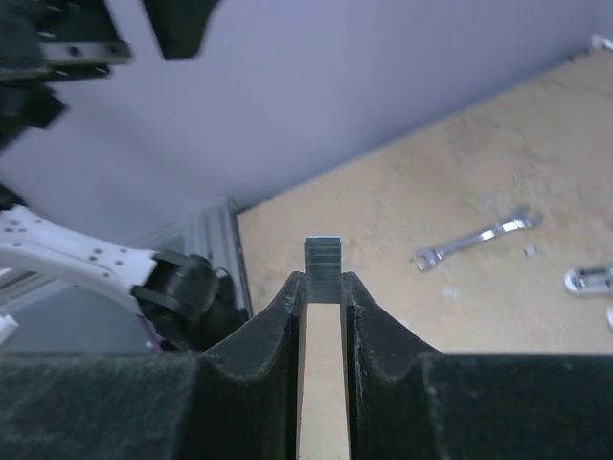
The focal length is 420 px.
Input: How far away from the viewer does the surface at (404,172) sit? Answer in a sentence.
Output: In this image, the depth of the surface at (404,172) is roughly 66.6cm.
Input: Depth-wise, which is further back, the surface at (431,440) or the surface at (572,169)? Answer in a sentence.
Output: In this photo, of the surface at (431,440) and the surface at (572,169), the more distant one is the surface at (572,169).
Input: Let me know the depth of the surface at (213,275). Answer in a sentence.
Output: The estimated depth of the surface at (213,275) from the camera is 49.7cm.
Input: The surface at (446,109) — depth? Answer in a sentence.
Output: The surface at (446,109) sits 76.4cm from the camera.
Input: Taking depth into account, what's the distance between the surface at (446,109) and the surface at (213,275)? Answer in a sentence.
Output: Measured point to point, the surface at (446,109) and the surface at (213,275) are 53.5cm apart.
Input: Find the distance between the surface at (557,54) and the camera. Answer in a sentence.
Output: Judging by eye, the surface at (557,54) is 74.2cm from the camera.
Input: How far does the camera sit from the surface at (543,128)? Answer in a sentence.
Output: The camera is separated from the surface at (543,128) by 61.5cm.
Input: I need the actual distance from the surface at (557,54) to the surface at (543,128), not the on-screen one. Answer in a sentence.
Output: In the real scene, the surface at (557,54) and the surface at (543,128) are separated by 23.5cm, point to point.
